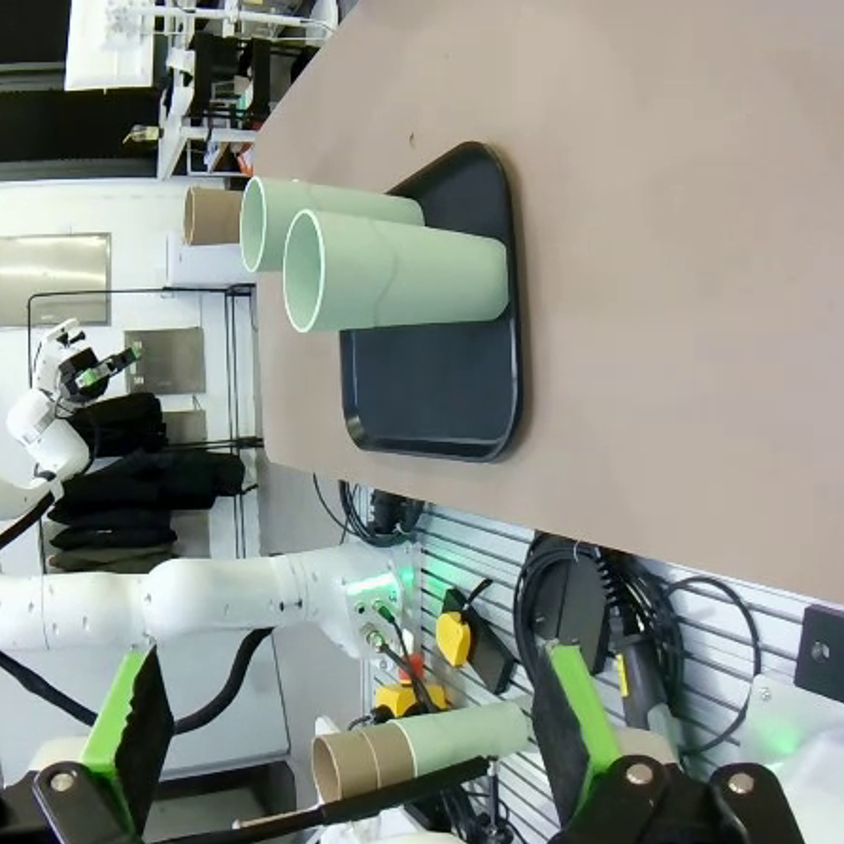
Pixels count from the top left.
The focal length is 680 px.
Prompt: Looking at this photo, is the tray or the cup located at x=357, y=272 farther from where the picture was taken?
Response: tray

Prompt: 20cm wide hole, the cup located at x=357, y=272 pass or not
Response: Yes

Prompt: What's the overall length of the cup located at x=357, y=272? Answer in cm. Digits only.
Response: 16.9

Prompt: From the cup located at x=357, y=272, how far is the tray located at x=429, y=388? Answer in cm. Digits only.
Response: 21.5

